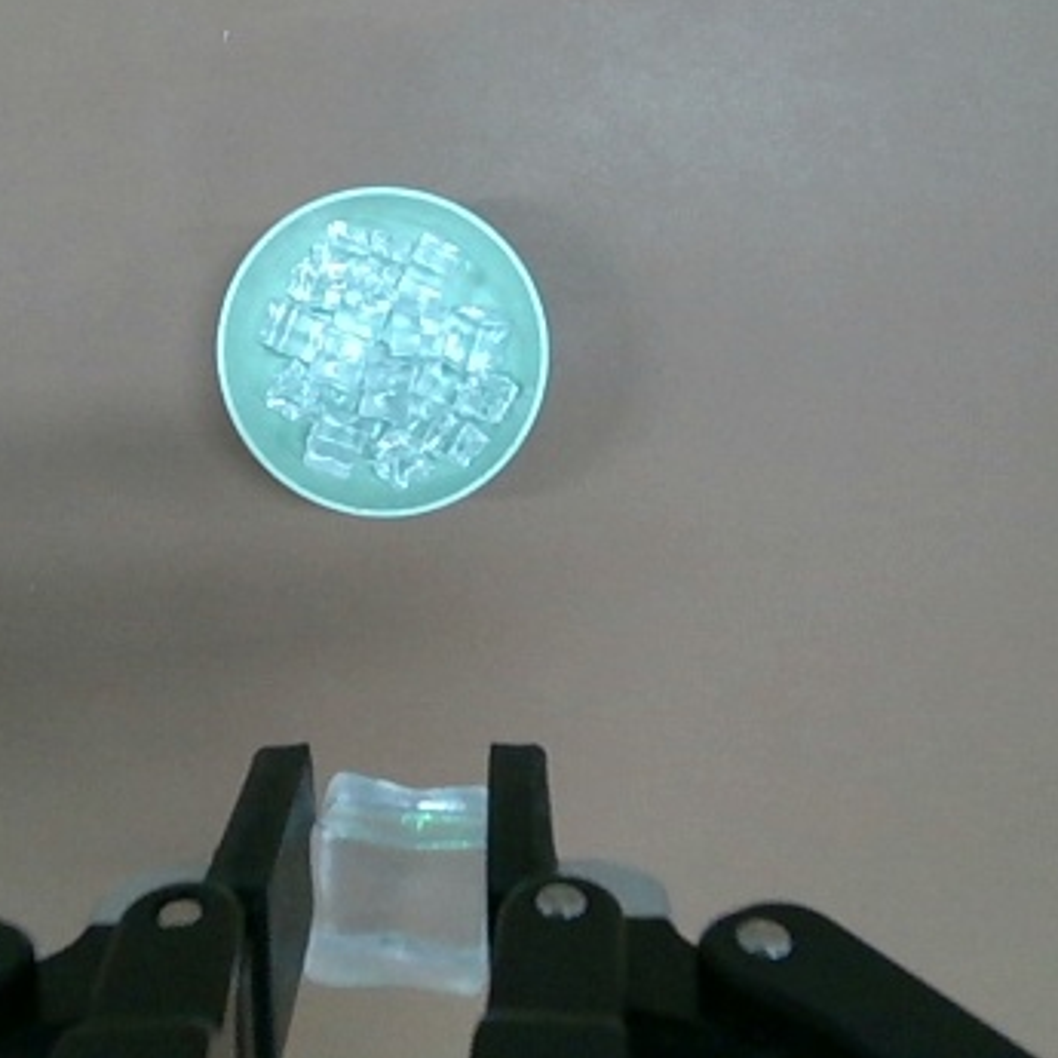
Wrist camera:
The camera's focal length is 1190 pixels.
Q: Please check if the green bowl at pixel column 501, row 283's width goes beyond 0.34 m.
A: No.
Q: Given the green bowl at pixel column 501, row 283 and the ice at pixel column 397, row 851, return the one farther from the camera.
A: The green bowl.
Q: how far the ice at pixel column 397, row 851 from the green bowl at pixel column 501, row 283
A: 35.6 cm.
